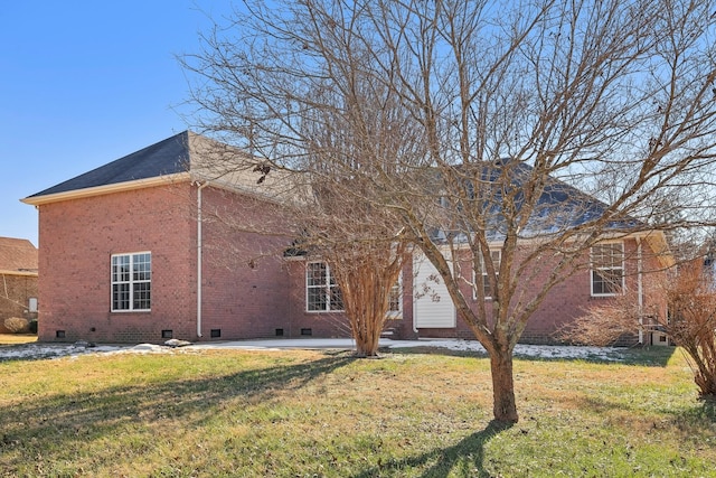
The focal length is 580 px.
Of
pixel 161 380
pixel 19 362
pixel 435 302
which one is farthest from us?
pixel 435 302

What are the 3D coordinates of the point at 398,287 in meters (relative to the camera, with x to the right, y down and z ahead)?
(0.93, 1.10, 13.16)

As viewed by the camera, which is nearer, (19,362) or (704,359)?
(704,359)

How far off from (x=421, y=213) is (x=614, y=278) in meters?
2.21

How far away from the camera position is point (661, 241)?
1051 cm

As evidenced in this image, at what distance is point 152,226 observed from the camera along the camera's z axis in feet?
56.7

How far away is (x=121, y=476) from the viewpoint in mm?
4668

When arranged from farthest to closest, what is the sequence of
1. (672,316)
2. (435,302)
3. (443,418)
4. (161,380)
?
(435,302) → (161,380) → (672,316) → (443,418)

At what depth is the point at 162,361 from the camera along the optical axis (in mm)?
11297

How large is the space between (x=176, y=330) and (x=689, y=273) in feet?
44.3

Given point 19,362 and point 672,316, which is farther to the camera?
point 19,362

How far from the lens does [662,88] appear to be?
16.0 ft

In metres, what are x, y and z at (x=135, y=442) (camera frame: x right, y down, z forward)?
(-2.12, 1.95, 5.52)

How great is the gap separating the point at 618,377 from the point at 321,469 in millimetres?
6235

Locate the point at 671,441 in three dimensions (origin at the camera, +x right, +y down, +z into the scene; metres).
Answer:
(2.85, 1.84, 5.25)

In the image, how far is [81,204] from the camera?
18.7 m

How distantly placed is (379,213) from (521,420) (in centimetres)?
276

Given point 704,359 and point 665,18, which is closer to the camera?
point 665,18

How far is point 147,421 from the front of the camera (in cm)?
635

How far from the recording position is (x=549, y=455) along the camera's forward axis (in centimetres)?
480

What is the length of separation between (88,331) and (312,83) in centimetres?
1525

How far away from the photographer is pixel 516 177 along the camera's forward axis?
559 cm

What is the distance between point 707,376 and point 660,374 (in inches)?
100
